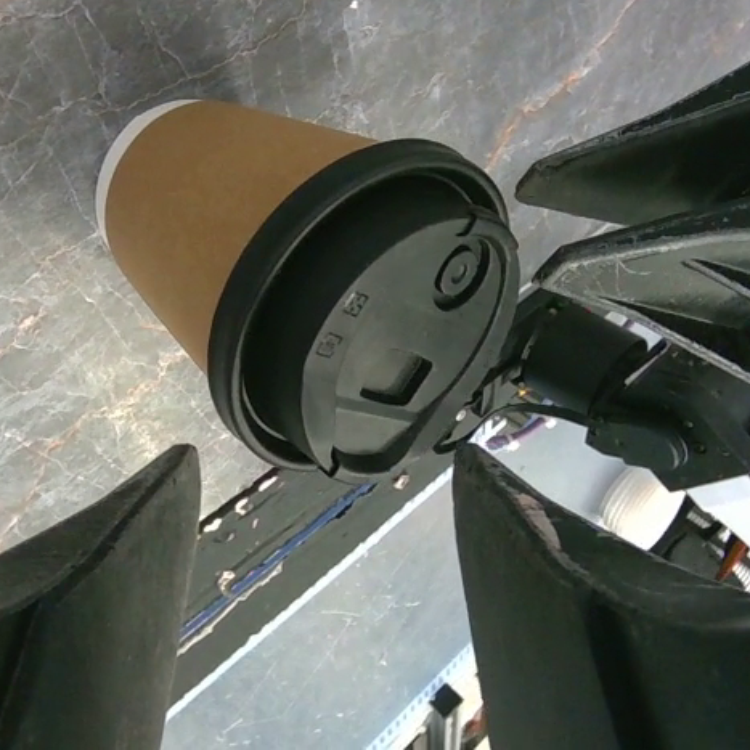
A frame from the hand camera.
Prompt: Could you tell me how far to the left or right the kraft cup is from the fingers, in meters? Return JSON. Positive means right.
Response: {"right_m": -0.028}

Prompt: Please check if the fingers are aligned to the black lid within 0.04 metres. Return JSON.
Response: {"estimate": true}

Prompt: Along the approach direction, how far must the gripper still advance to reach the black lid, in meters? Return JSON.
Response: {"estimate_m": 0.022}

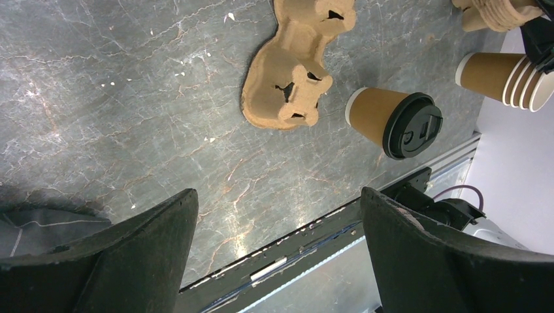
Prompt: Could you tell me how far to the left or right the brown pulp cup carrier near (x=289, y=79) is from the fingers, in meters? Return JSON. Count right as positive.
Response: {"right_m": 0.011}

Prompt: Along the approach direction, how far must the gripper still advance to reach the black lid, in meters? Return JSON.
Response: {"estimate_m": 0.158}

